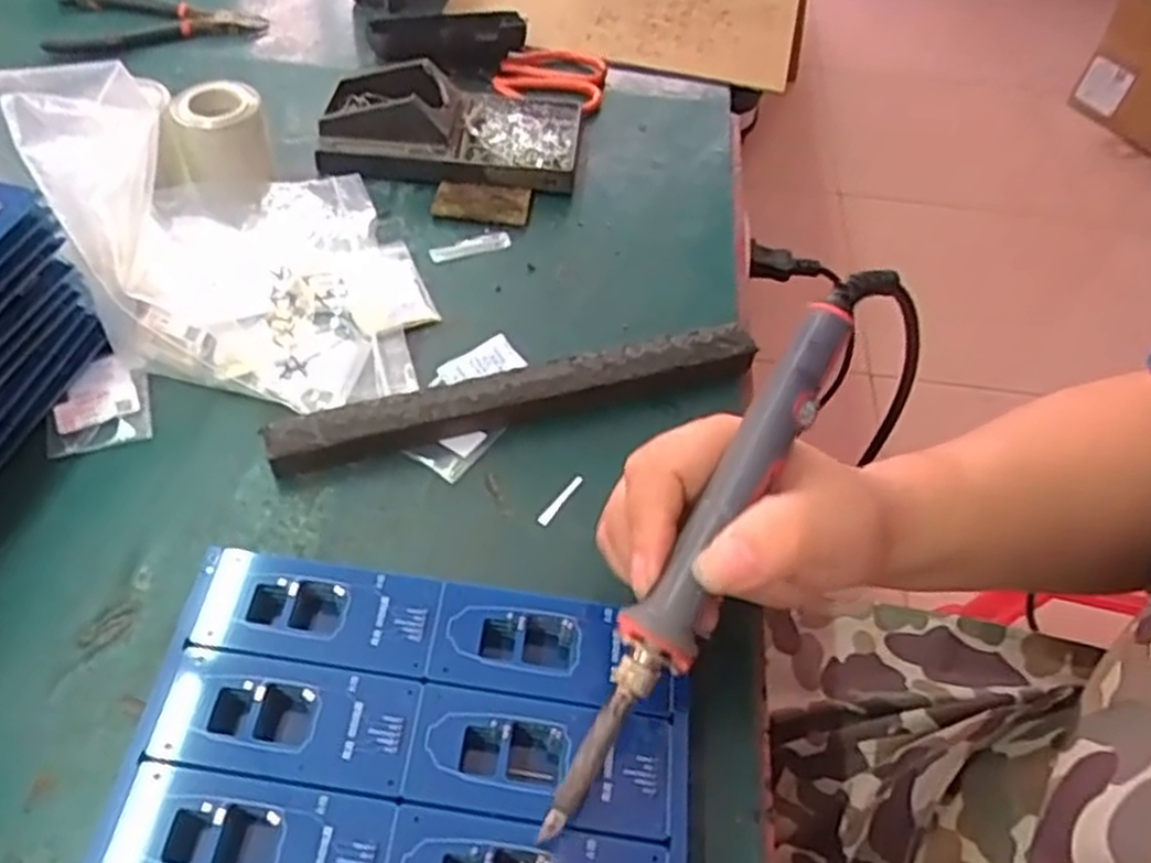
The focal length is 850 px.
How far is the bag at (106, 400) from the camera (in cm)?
40.5
